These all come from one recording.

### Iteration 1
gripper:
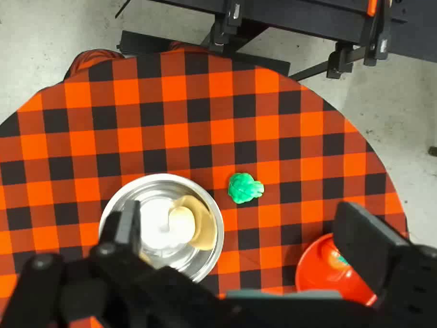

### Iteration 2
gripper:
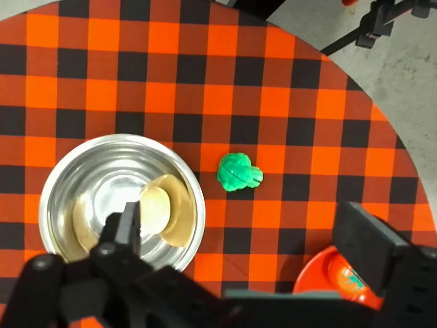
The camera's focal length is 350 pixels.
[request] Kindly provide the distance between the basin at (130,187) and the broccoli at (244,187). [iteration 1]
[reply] Looks like 201 mm.
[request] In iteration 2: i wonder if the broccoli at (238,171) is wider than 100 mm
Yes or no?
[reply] No.
